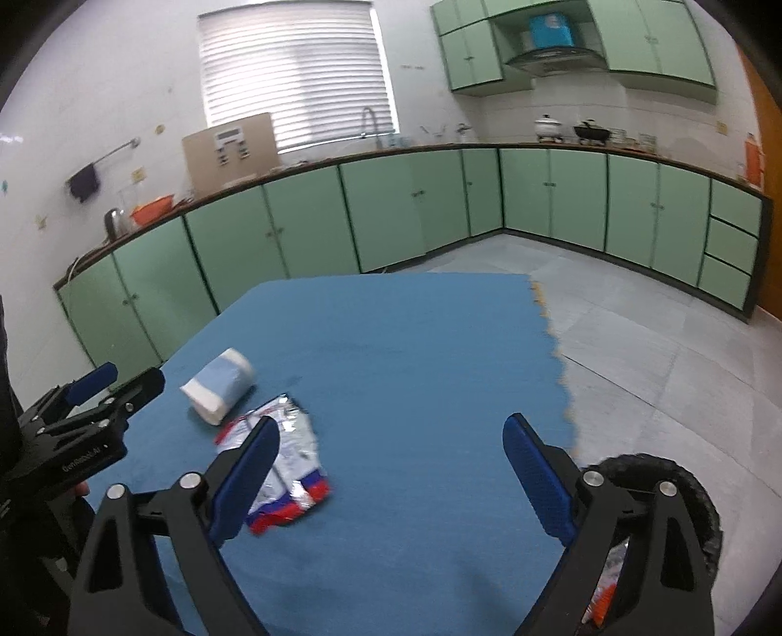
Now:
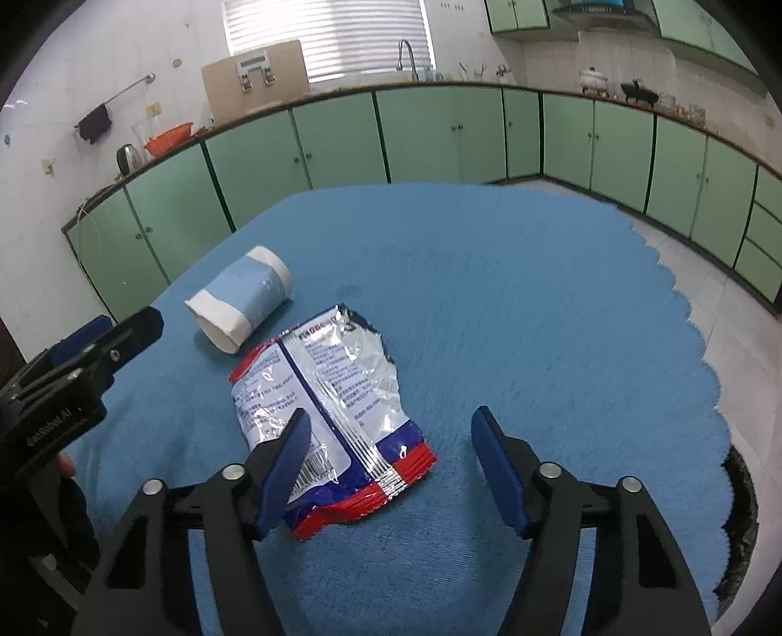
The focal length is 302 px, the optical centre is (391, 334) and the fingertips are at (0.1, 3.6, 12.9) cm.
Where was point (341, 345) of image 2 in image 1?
[284, 420]
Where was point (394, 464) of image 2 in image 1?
[308, 490]
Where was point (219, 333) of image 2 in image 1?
[206, 411]
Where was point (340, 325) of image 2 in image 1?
[285, 407]
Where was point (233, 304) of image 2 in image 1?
[215, 391]
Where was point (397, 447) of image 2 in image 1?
[311, 481]
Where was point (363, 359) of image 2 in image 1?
[297, 430]
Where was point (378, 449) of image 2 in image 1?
[300, 482]
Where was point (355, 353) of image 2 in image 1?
[292, 426]
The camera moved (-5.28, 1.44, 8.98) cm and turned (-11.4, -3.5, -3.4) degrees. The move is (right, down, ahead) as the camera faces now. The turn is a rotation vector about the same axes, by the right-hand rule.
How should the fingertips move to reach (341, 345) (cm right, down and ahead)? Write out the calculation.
Same point in image 1: (284, 420)
Lens distortion: too large to triangulate
Estimated depth: about 16.1 cm
Right of the camera = (x - centre x) * depth / focal length = (341 - 391) * 16.1 / 302 = -2.7 cm
Down from the camera = (y - centre y) * depth / focal length = (345 - 334) * 16.1 / 302 = 0.6 cm
Offset = (right, down, depth) - fingertips = (-2.7, 0.6, 16.1) - (0.1, 3.6, 12.9) = (-2.8, -3.0, 3.2) cm
Between the fingers? no
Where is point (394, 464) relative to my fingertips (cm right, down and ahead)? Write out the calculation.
Same point in image 1: (308, 490)
Lens distortion: too large to triangulate
Estimated depth: about 11.1 cm
Right of the camera: about 0.1 cm
Down from the camera: about 5.1 cm
Offset = (right, down, depth) - fingertips = (0.1, 5.1, 11.1) - (0.1, 3.6, 12.9) = (0.0, 1.5, -1.8) cm
Between the fingers? yes
